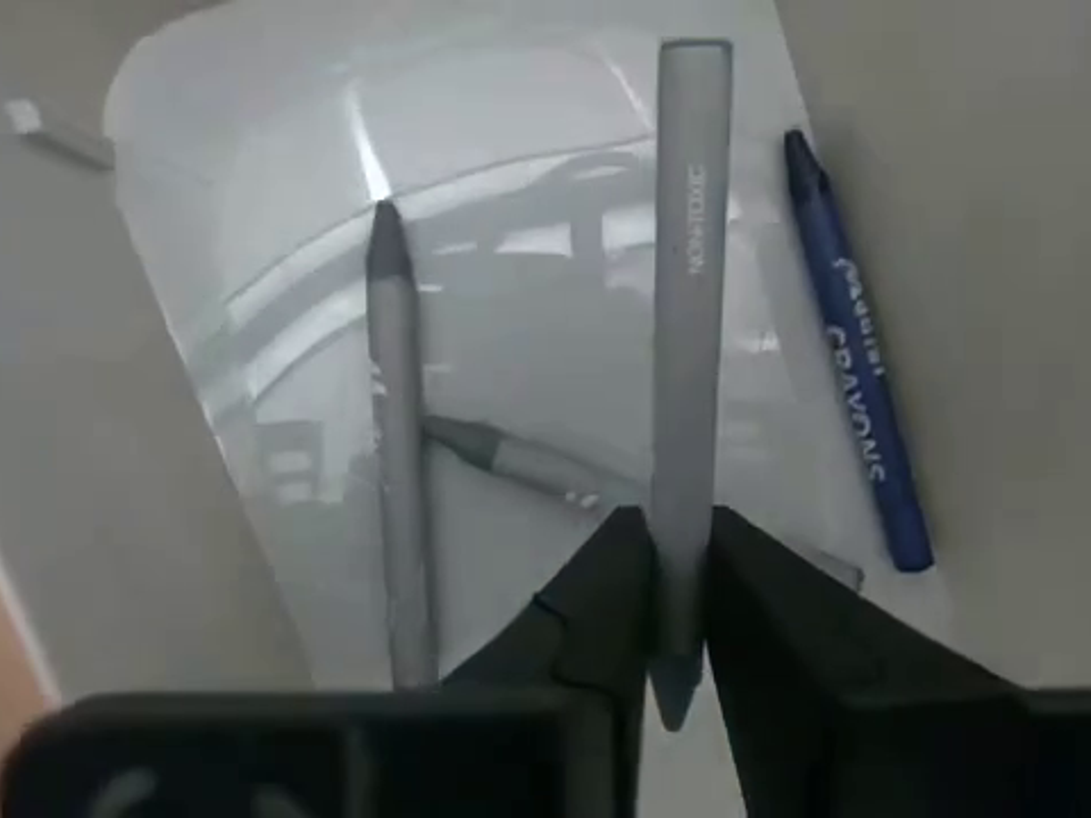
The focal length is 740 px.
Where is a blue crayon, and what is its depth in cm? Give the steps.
Pixel: (858, 353)
Edge pixels: (795, 129), (915, 570)
Apparent size = sqrt((915 - 795)^2 + (570 - 129)^2) = 457 px
Actual size ≈ 8.7 cm
Depth = focal length * actual size / apparent size = 740 * 8.7 / 457 = 14.1 cm
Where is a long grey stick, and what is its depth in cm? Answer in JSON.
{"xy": [692, 296], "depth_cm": 8.0}
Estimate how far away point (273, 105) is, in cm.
12.5
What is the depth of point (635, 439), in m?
0.139
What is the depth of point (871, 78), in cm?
11.9
